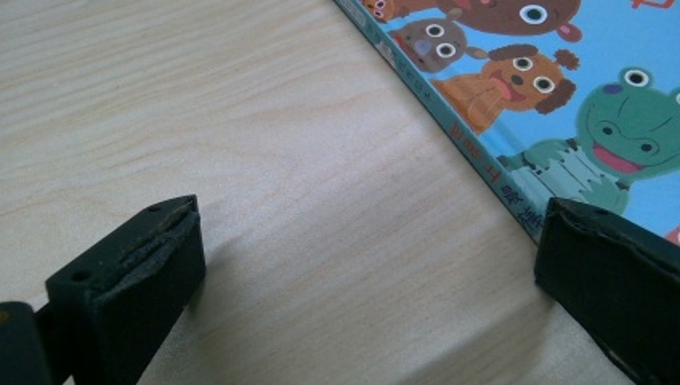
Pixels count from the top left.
The distance from the camera to the spot at (403,307) is 9.3 cm.
The camera is separated from the spot at (228,159) by 11.3 cm.
The depth at the spot at (425,220) is 10.3 cm.
